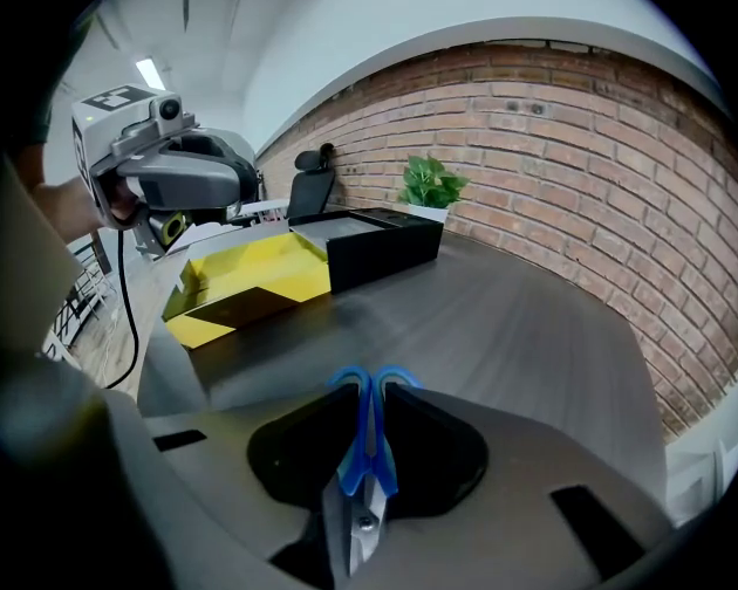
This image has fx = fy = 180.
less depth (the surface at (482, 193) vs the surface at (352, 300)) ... The surface at (352, 300).
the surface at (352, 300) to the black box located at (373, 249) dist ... 7.9 cm.
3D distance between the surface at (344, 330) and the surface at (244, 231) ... 65.1 cm.
